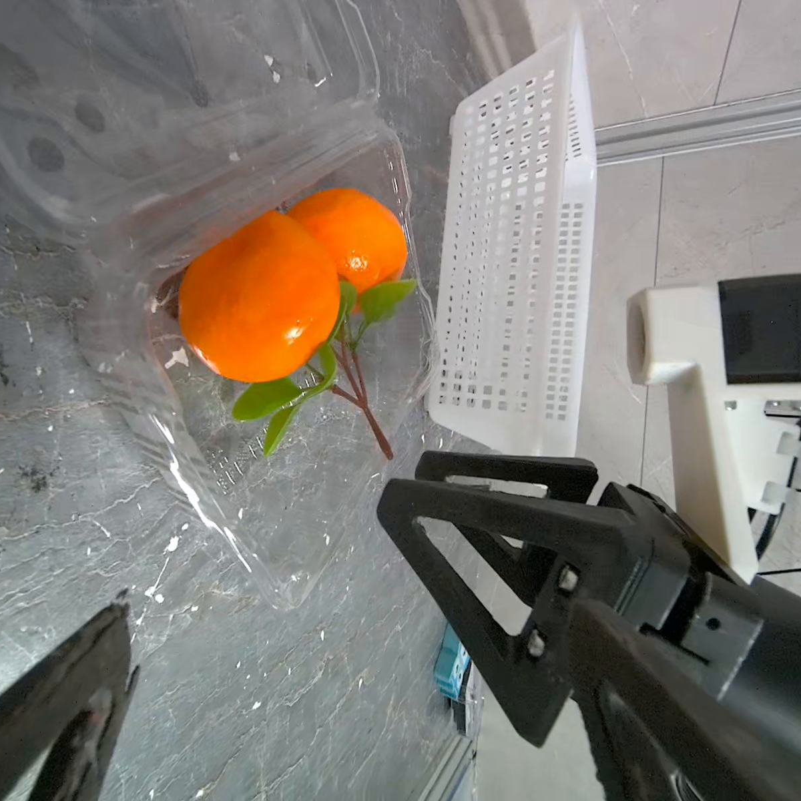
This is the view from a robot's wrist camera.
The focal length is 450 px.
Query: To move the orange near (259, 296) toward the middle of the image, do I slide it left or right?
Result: Right
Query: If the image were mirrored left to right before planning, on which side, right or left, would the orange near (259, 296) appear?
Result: Right
